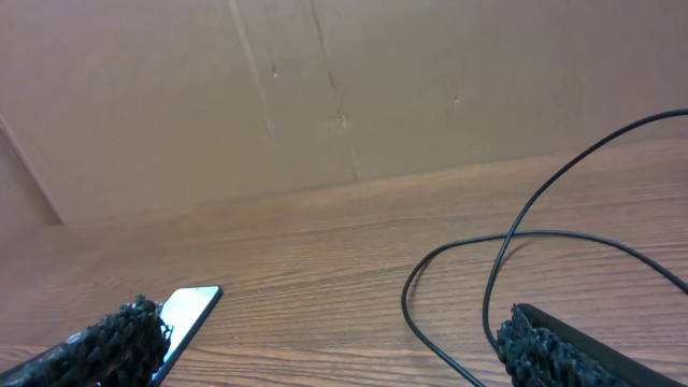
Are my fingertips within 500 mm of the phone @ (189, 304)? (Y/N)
Y.
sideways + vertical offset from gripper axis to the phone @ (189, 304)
Left by 190 mm, then down by 236 mm.
